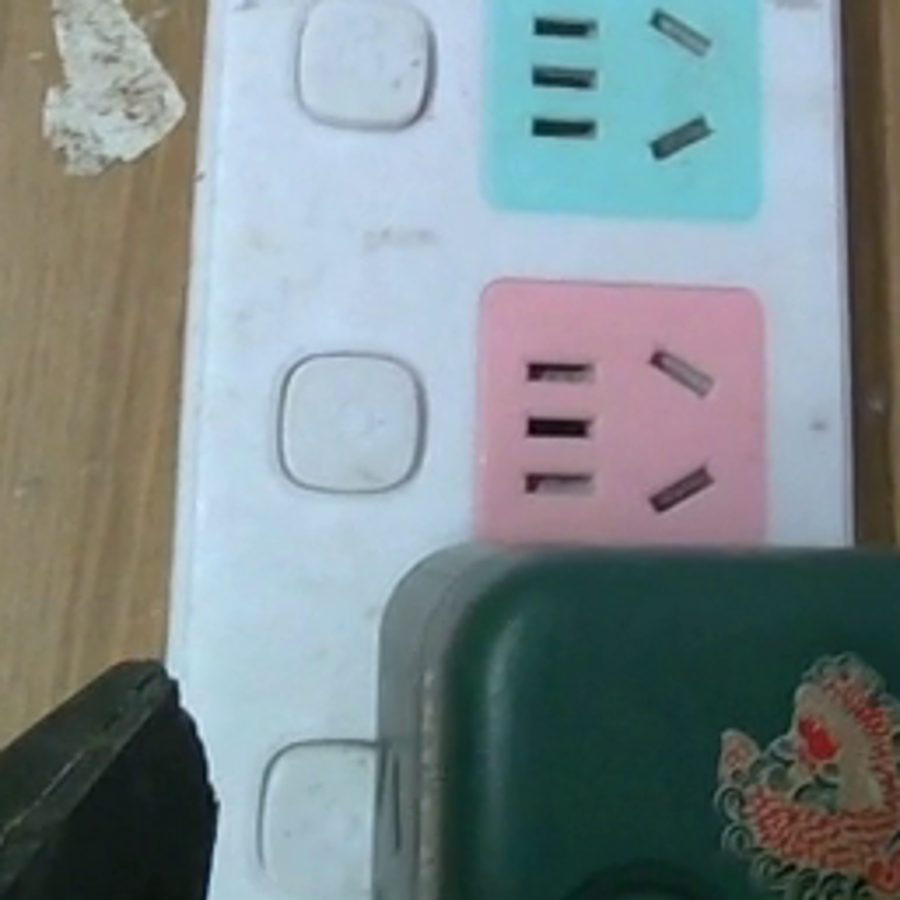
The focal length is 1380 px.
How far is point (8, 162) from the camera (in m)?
0.181
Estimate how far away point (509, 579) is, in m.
0.096
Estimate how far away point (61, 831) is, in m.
0.069
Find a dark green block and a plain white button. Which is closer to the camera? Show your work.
Dark green block: pixel (765, 821), depth ≈ 9.3 cm
Plain white button: pixel (358, 64), depth ≈ 15.9 cm
Compare the depths: 9.3 < 15.9
Answer: dark green block
